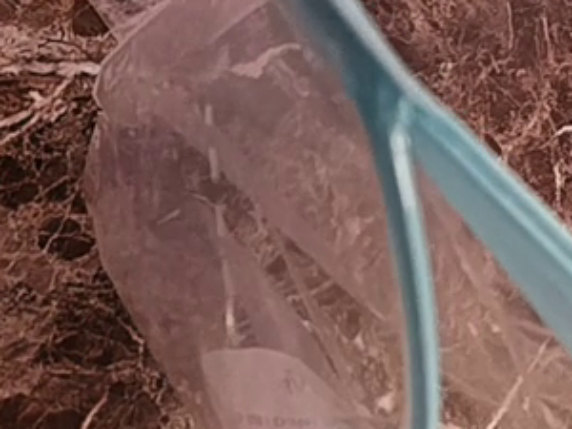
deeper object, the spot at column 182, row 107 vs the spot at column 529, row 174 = The spot at column 529, row 174
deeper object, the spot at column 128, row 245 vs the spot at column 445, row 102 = The spot at column 445, row 102
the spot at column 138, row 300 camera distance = 22 centimeters
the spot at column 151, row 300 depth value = 22 centimeters
